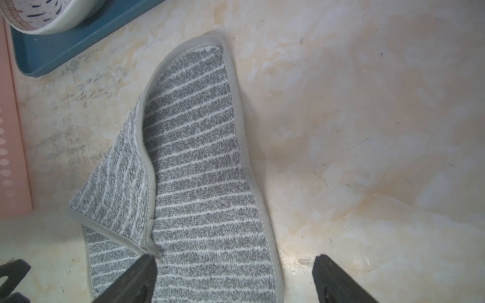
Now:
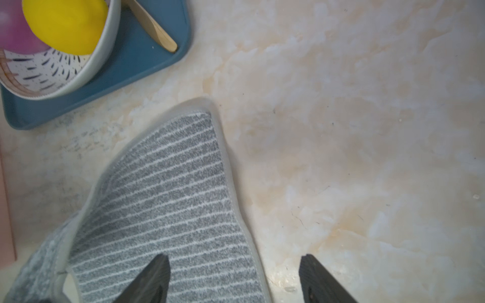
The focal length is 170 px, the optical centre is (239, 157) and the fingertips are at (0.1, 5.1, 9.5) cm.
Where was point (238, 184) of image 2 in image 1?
[250, 134]
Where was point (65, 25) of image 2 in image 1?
out of view
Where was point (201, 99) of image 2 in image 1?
[211, 32]
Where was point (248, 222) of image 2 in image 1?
[259, 180]
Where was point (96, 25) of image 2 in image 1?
out of view
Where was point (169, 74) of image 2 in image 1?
[175, 4]
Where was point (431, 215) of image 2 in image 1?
out of view
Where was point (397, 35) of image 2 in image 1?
out of view
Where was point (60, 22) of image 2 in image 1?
out of view
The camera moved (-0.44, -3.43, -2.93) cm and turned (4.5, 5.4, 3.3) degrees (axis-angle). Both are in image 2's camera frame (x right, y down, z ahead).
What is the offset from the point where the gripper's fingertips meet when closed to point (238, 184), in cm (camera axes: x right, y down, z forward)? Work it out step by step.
Match in image 1: (250, 134)
Lens distortion: small, but non-square pixels can throw off triangulation
Depth by eye ~ 18.5 cm
Right of the camera = (x - centre x) * depth / focal length = (238 - 239) * 18.5 / 170 = -0.1 cm
Down from the camera = (y - centre y) * depth / focal length = (184 - 157) * 18.5 / 170 = 2.9 cm
Offset = (right, down, depth) - fingertips = (-0.1, 2.9, 18.5) - (0.1, 5.1, 9.5) = (-0.2, -2.2, 9.0) cm
Between the fingers? no
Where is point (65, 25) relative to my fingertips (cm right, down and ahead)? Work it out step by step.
Match in image 1: out of view, so can't triangulate
Depth by eye ~ 17.4 cm
Right of the camera ~ -17.9 cm
Down from the camera ~ -12.6 cm
Offset = (right, down, depth) - fingertips = (-17.9, -12.6, 17.4) - (0.1, 5.1, 9.5) = (-18.0, -17.7, 7.9) cm
Between the fingers? no
